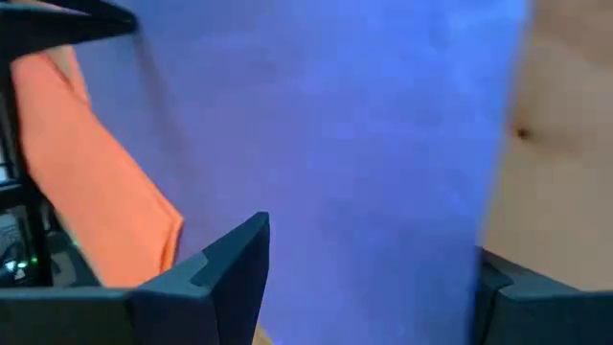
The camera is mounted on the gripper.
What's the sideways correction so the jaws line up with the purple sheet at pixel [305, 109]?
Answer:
1.1 cm left.
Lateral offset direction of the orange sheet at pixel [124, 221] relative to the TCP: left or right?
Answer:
Left, that's it.
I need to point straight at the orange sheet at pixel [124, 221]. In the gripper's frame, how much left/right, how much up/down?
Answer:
You'd move 17.4 cm left and 8.2 cm down.
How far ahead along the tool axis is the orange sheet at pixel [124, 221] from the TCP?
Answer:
I'd say 14.8 cm.
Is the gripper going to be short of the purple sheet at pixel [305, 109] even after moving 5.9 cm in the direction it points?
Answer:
Nope
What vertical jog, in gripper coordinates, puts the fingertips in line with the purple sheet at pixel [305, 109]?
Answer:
Shift 3.6 cm up.
